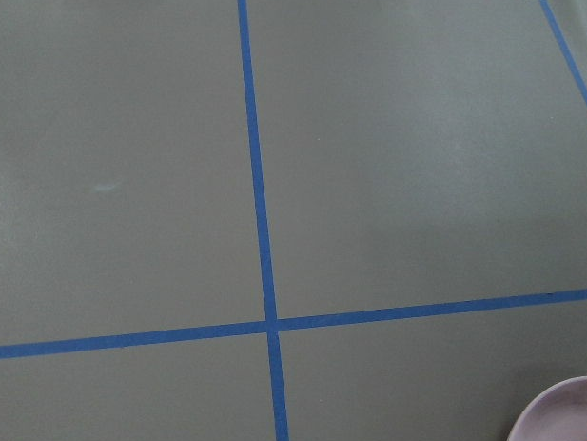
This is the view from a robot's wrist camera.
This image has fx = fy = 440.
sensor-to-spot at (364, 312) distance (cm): 39.3
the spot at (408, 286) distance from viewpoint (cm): 40.7
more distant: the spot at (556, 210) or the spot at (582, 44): spot at (582, 44)
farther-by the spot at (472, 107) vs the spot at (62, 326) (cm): 13.5
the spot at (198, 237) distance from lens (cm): 40.4
